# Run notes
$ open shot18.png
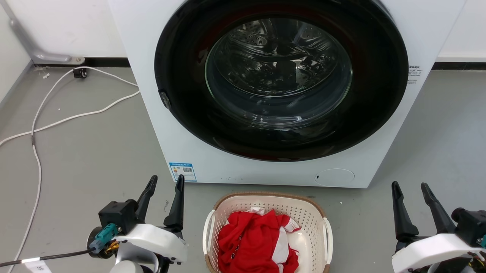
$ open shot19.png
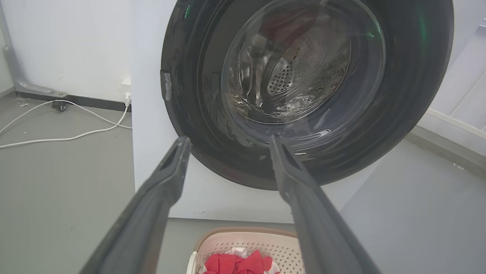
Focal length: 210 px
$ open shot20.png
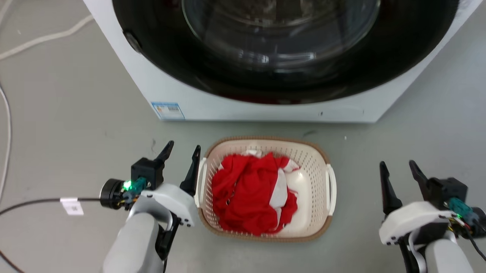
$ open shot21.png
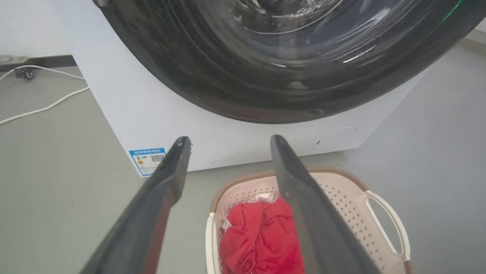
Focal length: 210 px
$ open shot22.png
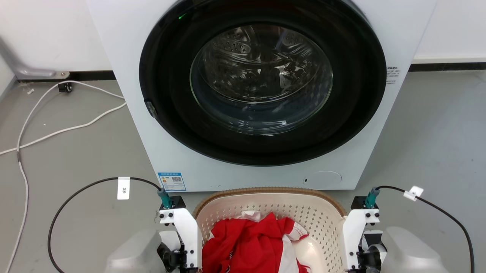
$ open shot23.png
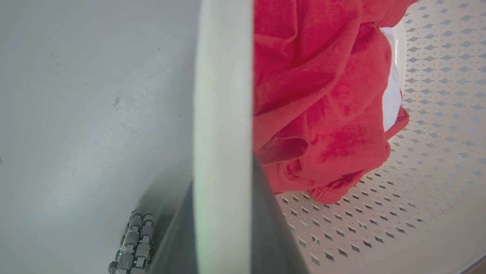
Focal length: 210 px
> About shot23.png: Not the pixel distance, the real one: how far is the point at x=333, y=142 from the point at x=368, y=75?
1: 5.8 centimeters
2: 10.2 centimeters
1
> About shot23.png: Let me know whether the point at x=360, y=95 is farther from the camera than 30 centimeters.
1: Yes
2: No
2
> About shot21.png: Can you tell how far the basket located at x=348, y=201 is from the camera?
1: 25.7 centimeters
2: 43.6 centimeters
2
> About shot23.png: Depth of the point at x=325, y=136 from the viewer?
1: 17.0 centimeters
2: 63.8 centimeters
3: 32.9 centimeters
1
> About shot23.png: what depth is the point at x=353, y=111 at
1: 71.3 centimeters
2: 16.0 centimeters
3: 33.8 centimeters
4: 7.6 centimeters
2
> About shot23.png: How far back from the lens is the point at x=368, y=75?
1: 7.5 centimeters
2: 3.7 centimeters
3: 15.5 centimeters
3
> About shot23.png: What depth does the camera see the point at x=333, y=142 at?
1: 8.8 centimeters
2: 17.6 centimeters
2
